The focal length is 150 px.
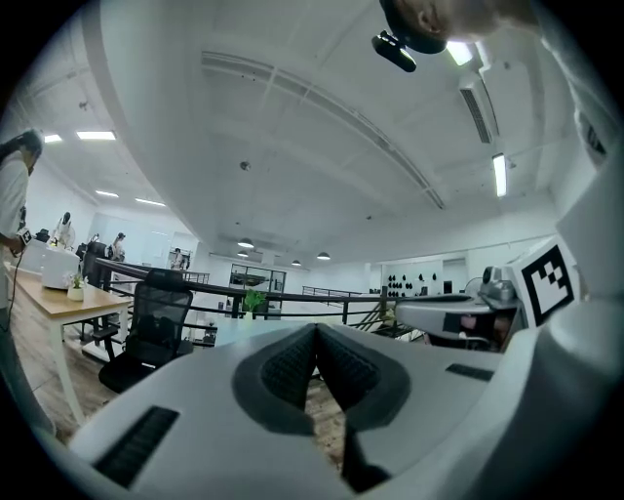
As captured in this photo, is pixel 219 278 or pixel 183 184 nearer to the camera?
pixel 183 184

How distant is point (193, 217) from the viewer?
306.4cm

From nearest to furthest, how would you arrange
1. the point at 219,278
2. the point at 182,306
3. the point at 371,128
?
the point at 182,306 < the point at 371,128 < the point at 219,278

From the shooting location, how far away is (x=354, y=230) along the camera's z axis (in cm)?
567.5

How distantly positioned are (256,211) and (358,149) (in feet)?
11.89

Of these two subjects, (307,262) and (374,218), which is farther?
(307,262)

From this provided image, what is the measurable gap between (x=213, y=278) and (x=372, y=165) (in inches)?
308.38

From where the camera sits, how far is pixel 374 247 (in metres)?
4.88

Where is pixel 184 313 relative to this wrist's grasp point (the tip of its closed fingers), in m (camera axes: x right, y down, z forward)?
(-1.032, 0.455, 0.790)

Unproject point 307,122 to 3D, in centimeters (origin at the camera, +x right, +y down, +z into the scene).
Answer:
(-8.0, -211.5, 196.2)

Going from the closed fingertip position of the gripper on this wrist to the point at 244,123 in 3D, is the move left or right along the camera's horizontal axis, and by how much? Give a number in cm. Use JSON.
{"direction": "left", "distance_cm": 118.3}

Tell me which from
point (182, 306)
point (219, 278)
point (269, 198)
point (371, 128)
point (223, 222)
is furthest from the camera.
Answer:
point (219, 278)

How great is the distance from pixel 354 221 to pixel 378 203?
1212mm

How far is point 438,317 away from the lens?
4.21 inches

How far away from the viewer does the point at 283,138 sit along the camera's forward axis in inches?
89.11

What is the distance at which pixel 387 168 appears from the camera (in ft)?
8.78

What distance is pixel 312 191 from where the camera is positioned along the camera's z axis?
370.4 centimetres

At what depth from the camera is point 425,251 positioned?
3.49m

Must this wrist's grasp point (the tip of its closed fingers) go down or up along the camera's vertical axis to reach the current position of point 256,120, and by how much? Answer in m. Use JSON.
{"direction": "up", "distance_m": 2.245}

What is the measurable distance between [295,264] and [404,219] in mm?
5668

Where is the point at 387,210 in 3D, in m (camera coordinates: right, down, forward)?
(2.305, -1.238, 4.130)

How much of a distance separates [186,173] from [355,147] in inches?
124.01

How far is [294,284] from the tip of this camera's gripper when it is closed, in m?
8.31

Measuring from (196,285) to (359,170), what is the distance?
341.8 cm

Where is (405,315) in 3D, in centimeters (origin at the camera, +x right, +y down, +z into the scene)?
(10.2, 7.2, 13.8)

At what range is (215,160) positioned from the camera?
263.2cm

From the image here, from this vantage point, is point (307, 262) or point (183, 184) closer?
point (183, 184)
